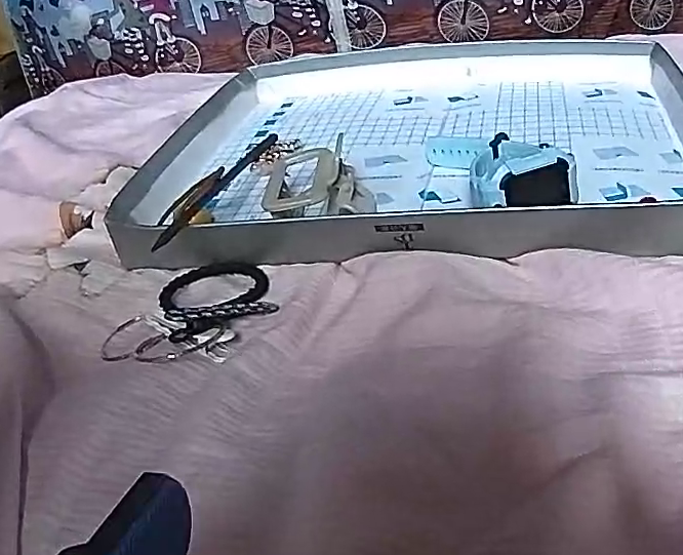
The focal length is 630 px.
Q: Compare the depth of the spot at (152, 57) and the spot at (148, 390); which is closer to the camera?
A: That's the spot at (148, 390).
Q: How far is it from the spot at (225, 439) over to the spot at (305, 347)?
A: Estimated: 6.6 cm.
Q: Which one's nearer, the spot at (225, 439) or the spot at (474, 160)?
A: The spot at (225, 439), I think.
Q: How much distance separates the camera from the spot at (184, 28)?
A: About 114.8 cm.
